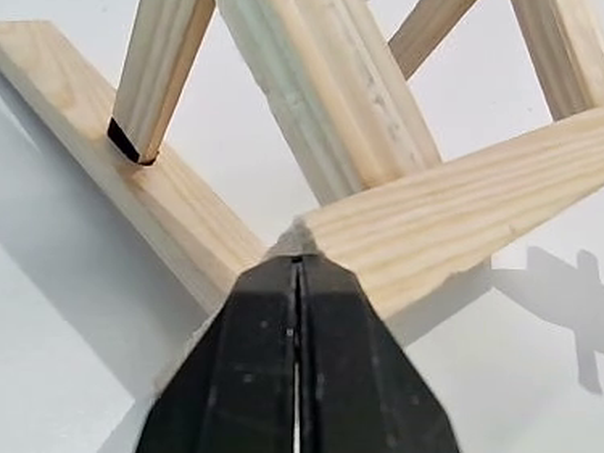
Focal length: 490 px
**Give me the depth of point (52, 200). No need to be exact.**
9 inches

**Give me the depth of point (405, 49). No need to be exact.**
10 inches

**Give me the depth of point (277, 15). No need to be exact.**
5 inches

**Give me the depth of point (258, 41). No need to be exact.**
5 inches

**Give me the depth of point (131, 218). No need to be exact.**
9 inches

